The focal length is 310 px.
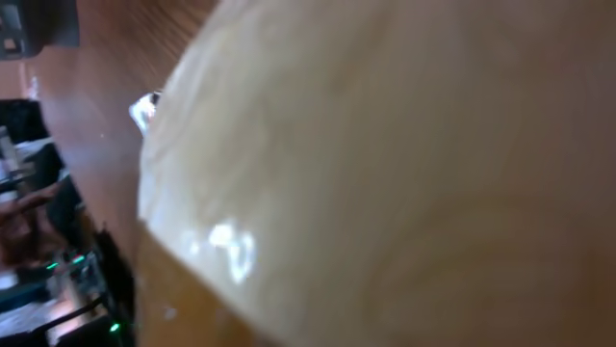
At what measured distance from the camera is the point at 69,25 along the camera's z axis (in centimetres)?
32.0

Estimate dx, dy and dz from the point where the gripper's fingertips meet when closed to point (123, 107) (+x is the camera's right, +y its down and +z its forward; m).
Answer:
(-0.163, -0.093, 0.184)

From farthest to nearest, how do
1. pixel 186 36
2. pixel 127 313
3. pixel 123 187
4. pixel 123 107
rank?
pixel 127 313 > pixel 123 187 > pixel 123 107 > pixel 186 36

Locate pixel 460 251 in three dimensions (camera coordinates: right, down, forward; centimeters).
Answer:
(4.6, 2.3, 9.2)

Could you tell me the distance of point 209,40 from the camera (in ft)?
0.504

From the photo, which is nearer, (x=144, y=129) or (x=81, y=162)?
(x=144, y=129)

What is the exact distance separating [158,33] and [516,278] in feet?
0.732

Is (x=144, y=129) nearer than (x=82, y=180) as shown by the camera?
Yes

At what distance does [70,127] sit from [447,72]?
22.37 inches

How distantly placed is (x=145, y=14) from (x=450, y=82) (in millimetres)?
203

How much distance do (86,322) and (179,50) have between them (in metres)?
0.344

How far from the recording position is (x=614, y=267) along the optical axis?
78 millimetres

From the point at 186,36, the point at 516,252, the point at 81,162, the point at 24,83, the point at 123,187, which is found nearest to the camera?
the point at 516,252

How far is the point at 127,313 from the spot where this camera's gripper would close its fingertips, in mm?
376

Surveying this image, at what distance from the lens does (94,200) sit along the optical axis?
0.472 m

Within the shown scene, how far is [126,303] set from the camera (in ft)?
1.248

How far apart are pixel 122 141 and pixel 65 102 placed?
0.252 metres

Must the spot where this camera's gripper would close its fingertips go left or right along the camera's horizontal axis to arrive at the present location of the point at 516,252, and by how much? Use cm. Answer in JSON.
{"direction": "right", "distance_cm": 5.9}

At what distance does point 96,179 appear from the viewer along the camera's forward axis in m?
0.433

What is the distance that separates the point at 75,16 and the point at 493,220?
0.410 metres

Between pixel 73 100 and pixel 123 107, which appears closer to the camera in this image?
pixel 123 107

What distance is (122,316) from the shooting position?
36.9 cm

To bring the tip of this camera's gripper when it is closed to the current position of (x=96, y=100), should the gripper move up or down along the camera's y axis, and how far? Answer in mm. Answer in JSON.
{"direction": "up", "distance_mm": 113}

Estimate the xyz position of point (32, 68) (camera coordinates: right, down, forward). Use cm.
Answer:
(-53.9, -20.4, 61.1)

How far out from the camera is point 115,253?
0.437 m

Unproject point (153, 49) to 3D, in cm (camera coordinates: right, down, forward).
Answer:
(-10.2, -8.2, 20.8)

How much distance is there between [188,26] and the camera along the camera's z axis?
17.1cm
